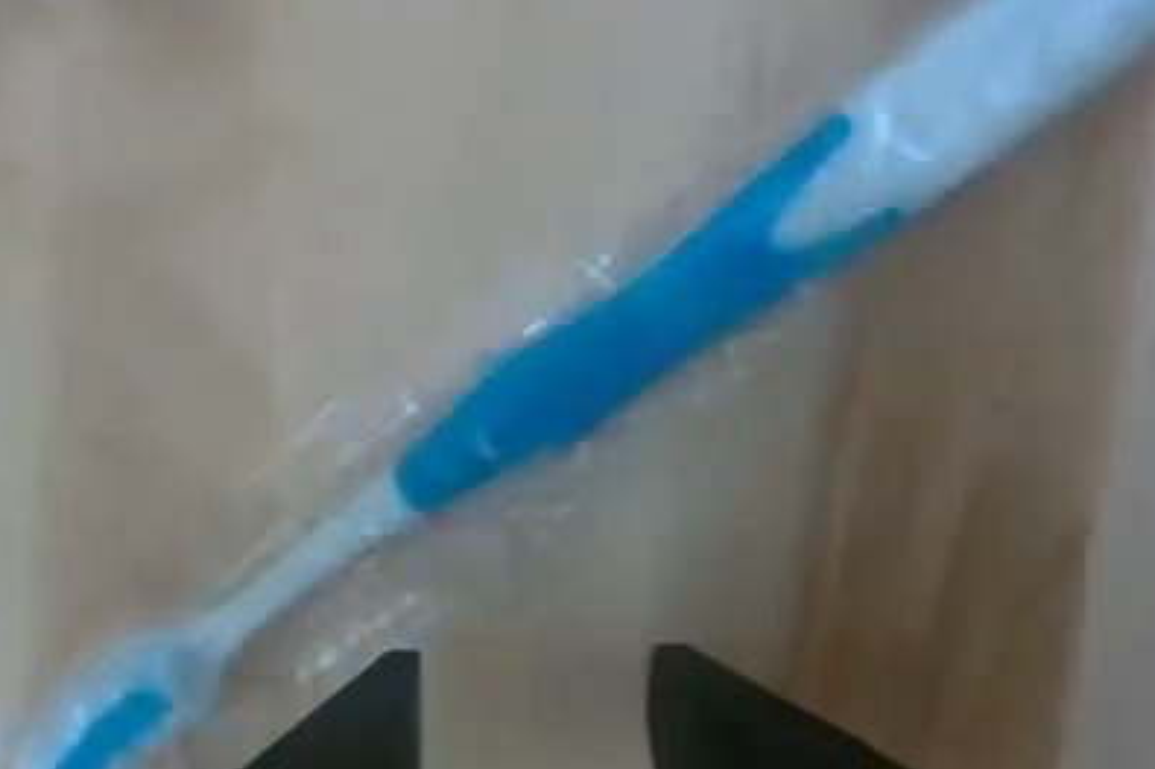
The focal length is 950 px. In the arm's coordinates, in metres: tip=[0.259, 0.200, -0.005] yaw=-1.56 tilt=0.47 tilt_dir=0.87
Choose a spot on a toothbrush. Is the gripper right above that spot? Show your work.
Toothbrush: pixel (1054, 30)
Spot straight below the gripper: (562, 662)
Offset right in the image ≈ 0.052 m
Offset up in the image ≈ 0.068 m
Image right, in the arm's axes = (cos(yaw), sin(yaw)) = (cos(-1.56), sin(-1.56)) = (0.011, -1.000)
Image up, in the arm's axes = (-sin(yaw), cos(yaw)) = (1.000, 0.011)
Move = offset right × image right + offset up × image up = 0.052 × (0.011, -1.000) + 0.068 × (1.000, 0.011) = (0.069, -0.051) m
Target = tip + move = (0.259, 0.200) + (0.069, -0.051) = (0.328, 0.149) m
Distance to move = √(0.069² + (-0.051)²) = 0.086 m
Lined up (within 0.02 m)? 0.086 ≥ 0.02, so no
